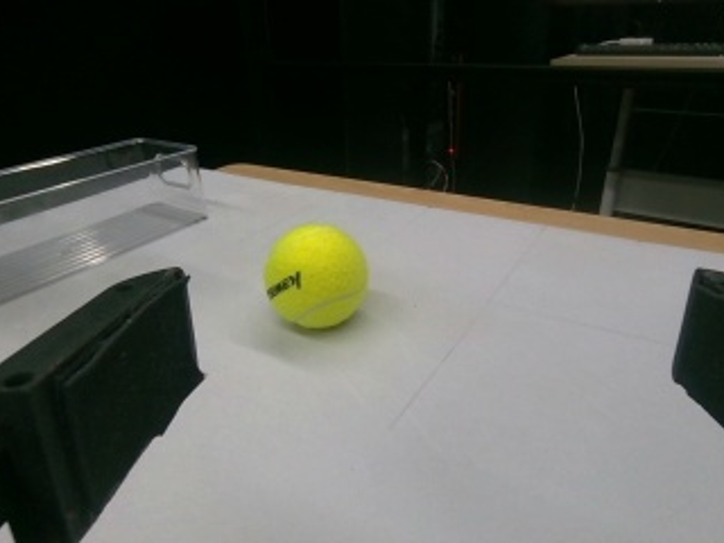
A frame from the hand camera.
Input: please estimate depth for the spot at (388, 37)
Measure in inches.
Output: Close to 57.6in.
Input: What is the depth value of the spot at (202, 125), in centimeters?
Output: It's roughly 114.9cm from the lens.
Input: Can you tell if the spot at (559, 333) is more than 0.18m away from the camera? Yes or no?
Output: yes
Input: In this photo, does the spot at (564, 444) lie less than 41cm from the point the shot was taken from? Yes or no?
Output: yes
